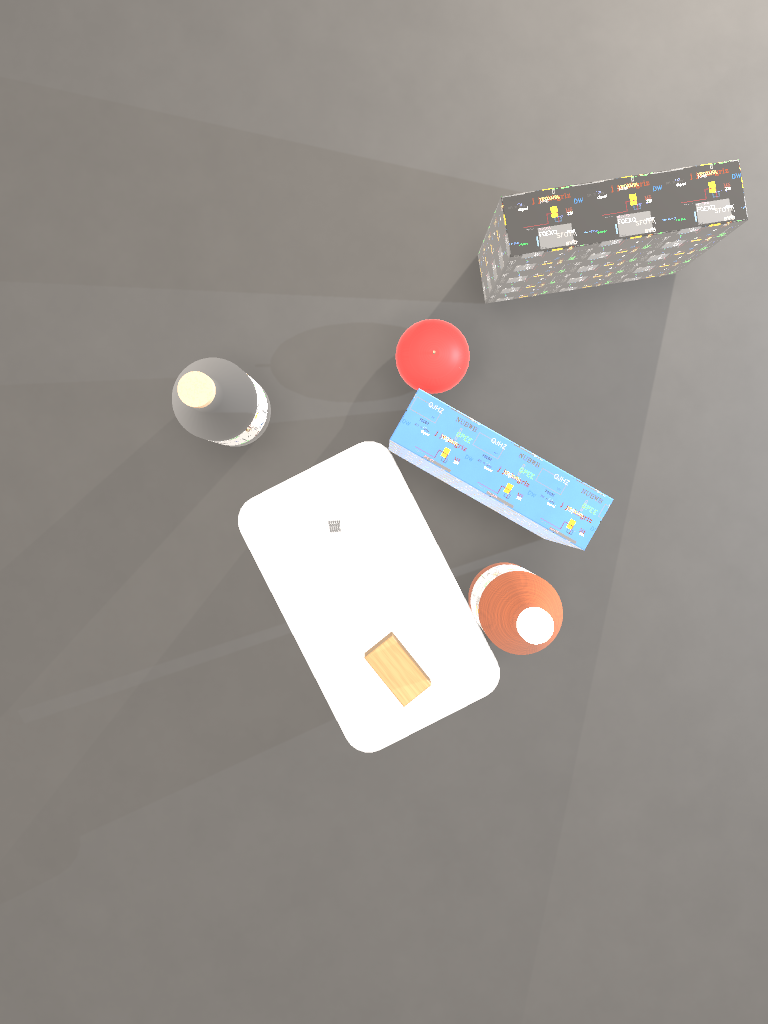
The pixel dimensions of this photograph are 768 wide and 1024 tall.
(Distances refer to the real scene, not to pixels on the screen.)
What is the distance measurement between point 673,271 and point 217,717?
26.47 inches

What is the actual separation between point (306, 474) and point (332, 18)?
512mm

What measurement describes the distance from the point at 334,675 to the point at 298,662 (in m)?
0.172

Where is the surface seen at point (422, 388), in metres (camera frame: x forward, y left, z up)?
(1.368, -0.039, 0.127)

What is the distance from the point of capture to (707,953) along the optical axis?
1427mm

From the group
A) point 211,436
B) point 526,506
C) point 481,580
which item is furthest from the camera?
point 481,580

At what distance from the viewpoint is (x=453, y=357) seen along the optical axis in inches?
53.19

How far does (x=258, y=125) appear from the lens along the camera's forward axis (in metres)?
1.414

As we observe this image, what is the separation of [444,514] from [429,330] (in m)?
0.199

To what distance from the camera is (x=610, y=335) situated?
55.79 inches

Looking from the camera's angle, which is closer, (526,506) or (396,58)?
(526,506)

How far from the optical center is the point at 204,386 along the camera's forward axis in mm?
1117

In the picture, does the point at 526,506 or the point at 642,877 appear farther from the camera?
the point at 642,877

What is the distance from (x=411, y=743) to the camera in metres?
1.423

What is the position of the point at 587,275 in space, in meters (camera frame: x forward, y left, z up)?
(1.322, -0.202, 0.234)

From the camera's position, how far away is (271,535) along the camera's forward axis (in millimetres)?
1254

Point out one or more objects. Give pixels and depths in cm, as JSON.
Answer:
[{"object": "bottle", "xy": [220, 403], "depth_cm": 117.8}, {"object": "block", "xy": [397, 669], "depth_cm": 121.7}]

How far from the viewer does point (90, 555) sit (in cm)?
142.0
